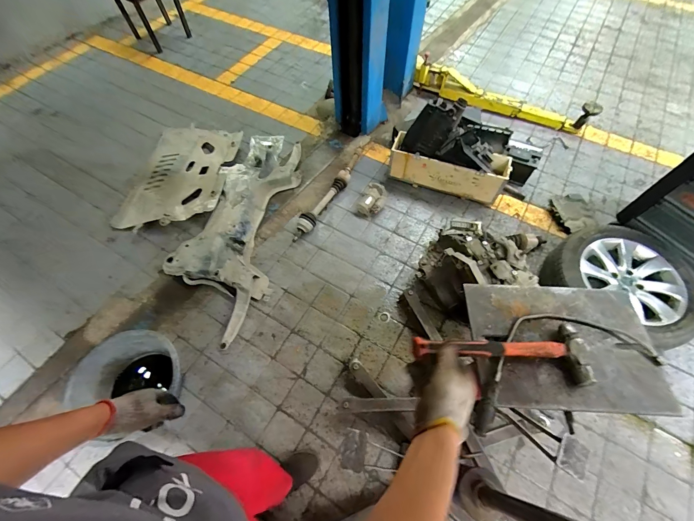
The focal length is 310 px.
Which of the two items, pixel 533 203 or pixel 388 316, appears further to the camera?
pixel 533 203

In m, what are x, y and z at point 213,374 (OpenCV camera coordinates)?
(-0.623, 0.533, 1.434)

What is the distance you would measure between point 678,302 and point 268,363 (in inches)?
72.05

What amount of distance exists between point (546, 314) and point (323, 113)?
2288mm

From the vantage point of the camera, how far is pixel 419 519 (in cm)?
31.9

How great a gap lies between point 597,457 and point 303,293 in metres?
1.44

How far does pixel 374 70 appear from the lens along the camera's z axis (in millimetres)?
2022

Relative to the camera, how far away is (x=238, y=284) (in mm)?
1576

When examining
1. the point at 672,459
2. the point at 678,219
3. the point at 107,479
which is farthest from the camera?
the point at 678,219

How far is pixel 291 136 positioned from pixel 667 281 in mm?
2266

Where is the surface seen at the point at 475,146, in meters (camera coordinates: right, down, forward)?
(0.689, -0.606, 1.637)

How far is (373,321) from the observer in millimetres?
1532

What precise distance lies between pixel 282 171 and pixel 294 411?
1.40 metres

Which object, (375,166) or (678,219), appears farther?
(375,166)

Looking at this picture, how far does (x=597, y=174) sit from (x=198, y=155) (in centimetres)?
260.7

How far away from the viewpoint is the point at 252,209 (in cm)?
180.8

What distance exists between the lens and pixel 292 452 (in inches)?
49.43

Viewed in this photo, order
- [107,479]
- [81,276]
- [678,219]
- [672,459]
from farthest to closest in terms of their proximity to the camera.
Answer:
1. [81,276]
2. [678,219]
3. [672,459]
4. [107,479]

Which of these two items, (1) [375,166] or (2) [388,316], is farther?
(1) [375,166]

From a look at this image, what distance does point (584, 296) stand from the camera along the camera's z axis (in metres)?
0.66

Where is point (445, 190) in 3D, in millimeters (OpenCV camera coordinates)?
(602, -431, 1882)

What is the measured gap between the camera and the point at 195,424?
4.341ft

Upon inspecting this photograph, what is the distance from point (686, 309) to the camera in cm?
128.2
